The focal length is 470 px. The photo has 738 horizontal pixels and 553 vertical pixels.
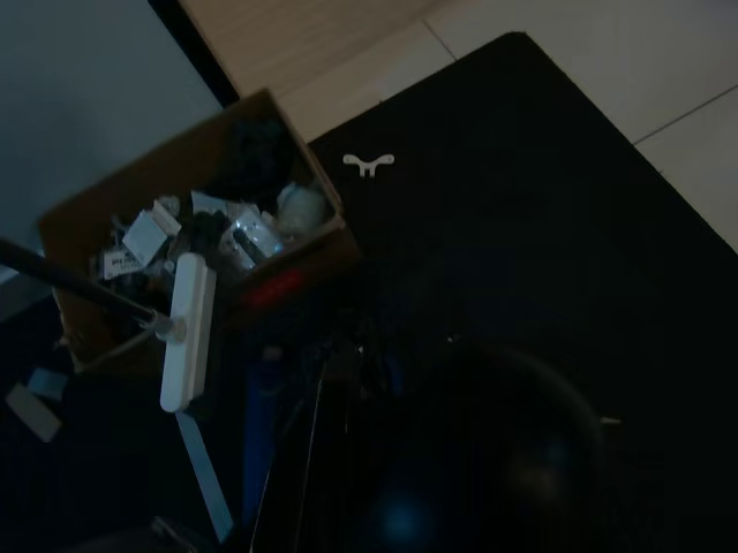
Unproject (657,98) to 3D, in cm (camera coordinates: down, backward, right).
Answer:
(-36.0, -97.7, 60.7)

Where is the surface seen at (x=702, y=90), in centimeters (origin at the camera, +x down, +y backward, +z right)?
(-37.4, -97.1, 69.6)

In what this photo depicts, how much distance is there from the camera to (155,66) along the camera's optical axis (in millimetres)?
751

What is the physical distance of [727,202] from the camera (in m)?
0.862

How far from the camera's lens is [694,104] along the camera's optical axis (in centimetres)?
95.9

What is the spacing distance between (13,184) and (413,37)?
0.898 meters

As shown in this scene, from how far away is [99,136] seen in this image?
31.52 inches

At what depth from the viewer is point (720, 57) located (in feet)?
3.275

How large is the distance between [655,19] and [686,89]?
0.211 m

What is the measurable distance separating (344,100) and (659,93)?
678mm

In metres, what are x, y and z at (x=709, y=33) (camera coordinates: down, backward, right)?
(-0.518, -1.026, 0.748)

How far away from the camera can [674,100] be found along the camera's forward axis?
970 mm

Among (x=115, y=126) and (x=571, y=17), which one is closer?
(x=115, y=126)

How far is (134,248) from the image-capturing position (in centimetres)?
83.7

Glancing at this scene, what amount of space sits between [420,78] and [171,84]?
1.816 ft

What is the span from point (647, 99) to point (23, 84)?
113.6cm

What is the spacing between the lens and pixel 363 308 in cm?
86.9

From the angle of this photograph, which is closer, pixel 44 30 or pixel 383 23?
pixel 44 30

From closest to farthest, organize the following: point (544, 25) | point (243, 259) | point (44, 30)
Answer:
1. point (44, 30)
2. point (243, 259)
3. point (544, 25)

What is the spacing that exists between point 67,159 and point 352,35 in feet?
2.364

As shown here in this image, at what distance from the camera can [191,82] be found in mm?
802

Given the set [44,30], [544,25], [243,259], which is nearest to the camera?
[44,30]

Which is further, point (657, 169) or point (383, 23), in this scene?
point (383, 23)
